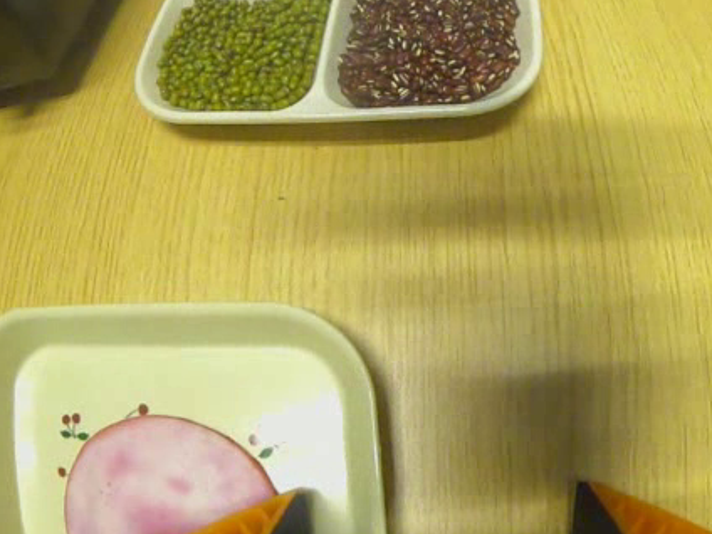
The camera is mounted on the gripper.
- Which is closer to where the photo was taken from, point (287,178) or point (47,93)?
- point (287,178)
- How far is point (5,198) from where the picture was taken (cm)?
- 20.3 centimetres
- Of point (563,168) and point (103,41), which sits deeper in the scene?
- point (103,41)
